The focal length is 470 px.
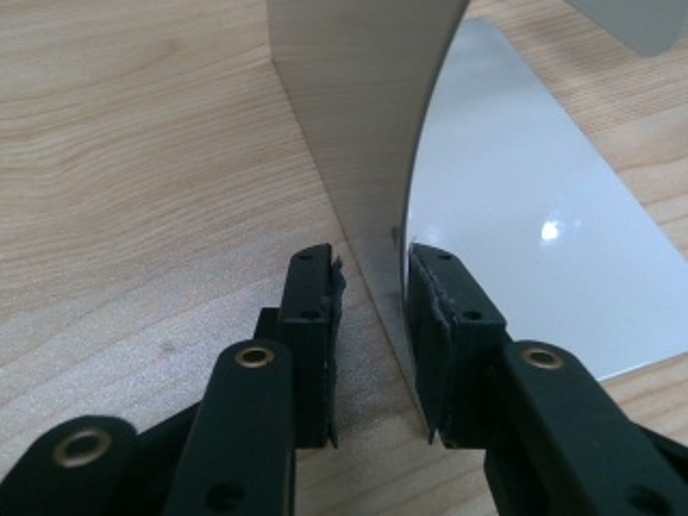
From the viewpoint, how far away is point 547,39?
18.1 centimetres

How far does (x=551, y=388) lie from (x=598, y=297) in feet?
0.232

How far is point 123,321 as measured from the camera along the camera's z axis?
4.32 inches

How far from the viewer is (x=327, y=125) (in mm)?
106

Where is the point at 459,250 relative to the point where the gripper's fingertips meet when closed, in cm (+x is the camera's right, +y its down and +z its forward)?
(2.6, -1.0, 1.3)

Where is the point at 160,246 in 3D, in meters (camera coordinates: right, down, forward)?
(-0.049, -0.003, 0.121)

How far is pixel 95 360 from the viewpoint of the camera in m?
0.104

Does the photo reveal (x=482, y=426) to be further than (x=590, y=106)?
No

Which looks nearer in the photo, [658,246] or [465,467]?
[465,467]

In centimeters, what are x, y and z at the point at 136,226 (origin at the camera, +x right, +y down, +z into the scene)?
(-5.6, -0.8, 12.4)

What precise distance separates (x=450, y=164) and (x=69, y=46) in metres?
0.140

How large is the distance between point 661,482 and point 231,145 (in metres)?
0.129

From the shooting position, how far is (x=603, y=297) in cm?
12.2

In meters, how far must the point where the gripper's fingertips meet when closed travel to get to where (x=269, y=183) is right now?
0.045

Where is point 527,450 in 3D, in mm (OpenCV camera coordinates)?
(22, 24, 58)

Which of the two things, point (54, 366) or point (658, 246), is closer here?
point (54, 366)

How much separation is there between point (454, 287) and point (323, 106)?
0.173 feet

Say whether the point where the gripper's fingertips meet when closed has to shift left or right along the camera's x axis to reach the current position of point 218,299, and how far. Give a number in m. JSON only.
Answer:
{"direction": "left", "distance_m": 0.036}

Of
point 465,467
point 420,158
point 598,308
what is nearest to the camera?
point 465,467

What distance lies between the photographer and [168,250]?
0.121m

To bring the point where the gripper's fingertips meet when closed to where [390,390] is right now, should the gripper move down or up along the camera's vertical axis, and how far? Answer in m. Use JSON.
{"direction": "down", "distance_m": 0.022}

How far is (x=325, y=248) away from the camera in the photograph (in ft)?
0.321

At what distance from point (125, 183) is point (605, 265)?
0.441ft

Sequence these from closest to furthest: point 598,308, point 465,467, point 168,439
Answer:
point 168,439 → point 465,467 → point 598,308

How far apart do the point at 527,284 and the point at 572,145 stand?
5.7 cm

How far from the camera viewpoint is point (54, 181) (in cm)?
13.0

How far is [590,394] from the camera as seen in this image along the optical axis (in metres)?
0.061
